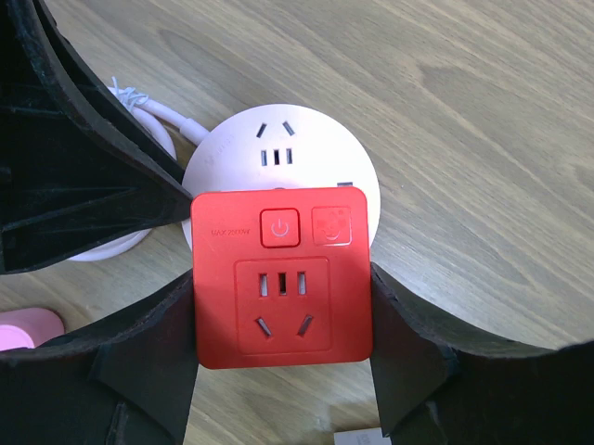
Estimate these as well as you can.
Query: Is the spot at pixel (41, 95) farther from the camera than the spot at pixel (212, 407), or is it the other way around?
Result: the spot at pixel (212, 407)
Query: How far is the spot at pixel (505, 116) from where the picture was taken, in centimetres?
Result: 21.1 cm
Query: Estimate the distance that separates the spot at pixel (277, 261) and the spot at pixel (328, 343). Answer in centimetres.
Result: 3.2 cm
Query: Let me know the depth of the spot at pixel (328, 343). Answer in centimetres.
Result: 12.1 cm
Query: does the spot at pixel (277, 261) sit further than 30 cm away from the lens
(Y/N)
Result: N
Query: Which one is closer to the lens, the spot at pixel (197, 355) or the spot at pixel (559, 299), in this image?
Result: the spot at pixel (197, 355)
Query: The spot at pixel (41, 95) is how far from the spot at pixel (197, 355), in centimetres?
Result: 9.2 cm
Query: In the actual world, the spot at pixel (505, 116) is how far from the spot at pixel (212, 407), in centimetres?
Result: 23.8 cm
